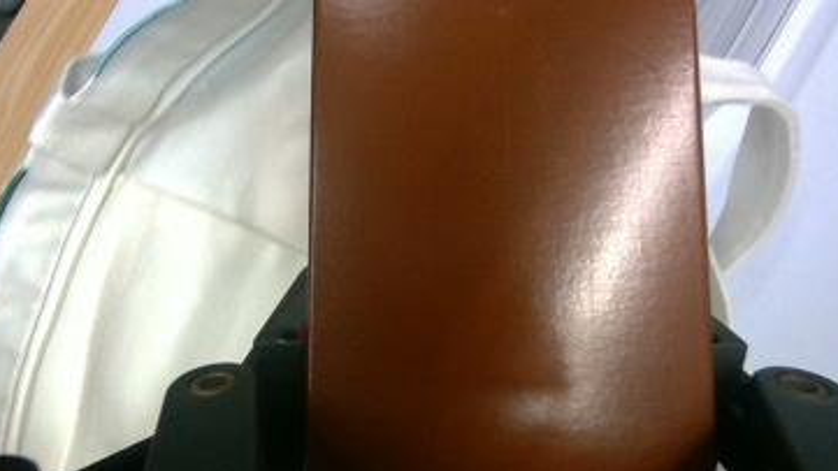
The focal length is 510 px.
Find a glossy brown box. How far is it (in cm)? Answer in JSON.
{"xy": [507, 279], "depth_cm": 7.2}
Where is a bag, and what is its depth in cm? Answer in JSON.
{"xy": [135, 267], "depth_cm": 22.4}
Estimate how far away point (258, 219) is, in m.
0.260
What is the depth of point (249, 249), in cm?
25.6
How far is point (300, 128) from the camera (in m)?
0.255
